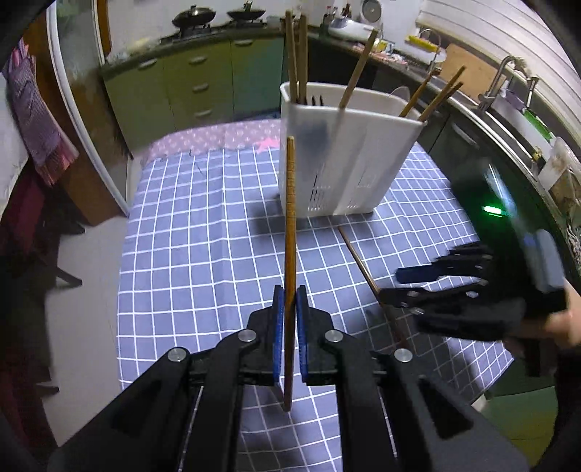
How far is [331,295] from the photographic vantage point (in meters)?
0.241

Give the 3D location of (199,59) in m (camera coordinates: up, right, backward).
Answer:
(1.168, -0.583, -1.029)

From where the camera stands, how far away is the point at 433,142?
2.279 feet

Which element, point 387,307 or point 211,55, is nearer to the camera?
point 387,307

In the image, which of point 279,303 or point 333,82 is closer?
point 279,303

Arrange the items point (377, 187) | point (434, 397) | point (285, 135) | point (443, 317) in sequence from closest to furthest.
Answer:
point (434, 397) < point (443, 317) < point (285, 135) < point (377, 187)

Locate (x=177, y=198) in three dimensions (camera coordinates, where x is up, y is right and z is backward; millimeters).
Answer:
(59, -164, -297)

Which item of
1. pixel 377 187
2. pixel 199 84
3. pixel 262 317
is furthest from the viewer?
pixel 199 84

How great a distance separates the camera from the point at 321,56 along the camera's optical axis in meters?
0.976

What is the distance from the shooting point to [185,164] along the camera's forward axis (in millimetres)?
336

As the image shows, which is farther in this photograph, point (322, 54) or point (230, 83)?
point (230, 83)

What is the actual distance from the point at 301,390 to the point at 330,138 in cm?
24.1

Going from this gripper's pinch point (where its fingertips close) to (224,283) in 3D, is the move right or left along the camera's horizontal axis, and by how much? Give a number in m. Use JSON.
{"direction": "left", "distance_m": 0.071}

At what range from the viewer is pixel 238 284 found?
0.786 feet

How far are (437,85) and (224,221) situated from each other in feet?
3.443

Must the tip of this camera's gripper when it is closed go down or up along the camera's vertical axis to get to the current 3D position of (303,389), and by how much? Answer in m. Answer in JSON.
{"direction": "down", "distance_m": 0.116}

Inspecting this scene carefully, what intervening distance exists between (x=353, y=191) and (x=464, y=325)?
0.194 meters

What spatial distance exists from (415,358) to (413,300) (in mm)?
119

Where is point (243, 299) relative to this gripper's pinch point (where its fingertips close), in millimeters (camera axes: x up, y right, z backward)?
(-31, -49, -101)

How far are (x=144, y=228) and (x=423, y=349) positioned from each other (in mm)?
397

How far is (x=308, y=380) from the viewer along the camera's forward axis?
0.067 metres

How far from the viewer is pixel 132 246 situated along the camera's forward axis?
0.250 meters

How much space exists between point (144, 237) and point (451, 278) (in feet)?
1.443

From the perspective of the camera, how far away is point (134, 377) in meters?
0.165

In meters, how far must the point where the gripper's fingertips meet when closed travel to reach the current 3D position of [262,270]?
0.124

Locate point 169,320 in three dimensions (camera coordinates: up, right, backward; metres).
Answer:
(-0.091, -0.131, -0.209)

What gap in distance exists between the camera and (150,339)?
19.4cm
